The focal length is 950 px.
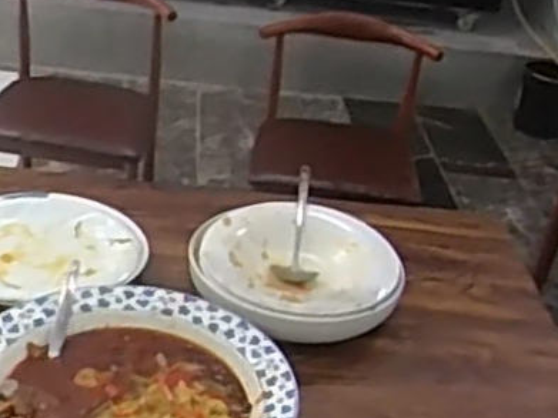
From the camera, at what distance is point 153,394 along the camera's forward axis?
1084 mm

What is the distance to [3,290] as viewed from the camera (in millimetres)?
1243

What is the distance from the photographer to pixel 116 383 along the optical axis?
1.098m

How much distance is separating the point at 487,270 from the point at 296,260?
0.331 meters

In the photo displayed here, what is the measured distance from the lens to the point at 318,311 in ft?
4.185

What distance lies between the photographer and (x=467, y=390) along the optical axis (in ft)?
4.216

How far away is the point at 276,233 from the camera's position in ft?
4.681

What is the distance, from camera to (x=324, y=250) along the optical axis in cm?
139.4

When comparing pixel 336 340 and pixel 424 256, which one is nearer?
pixel 336 340

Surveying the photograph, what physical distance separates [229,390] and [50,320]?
24.0 cm

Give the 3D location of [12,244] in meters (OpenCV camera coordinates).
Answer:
(-0.384, 0.052, 1.353)

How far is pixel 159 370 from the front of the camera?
44.34 inches

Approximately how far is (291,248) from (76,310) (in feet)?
1.185

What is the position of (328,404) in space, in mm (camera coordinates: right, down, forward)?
(62, 243, 1167)

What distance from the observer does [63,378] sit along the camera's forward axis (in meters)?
1.098

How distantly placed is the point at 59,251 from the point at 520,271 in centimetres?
72.2

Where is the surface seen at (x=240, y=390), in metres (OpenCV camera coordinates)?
(-0.046, 0.216, 1.116)

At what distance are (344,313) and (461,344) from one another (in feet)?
0.672

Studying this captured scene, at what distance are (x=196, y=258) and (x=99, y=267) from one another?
0.465 ft
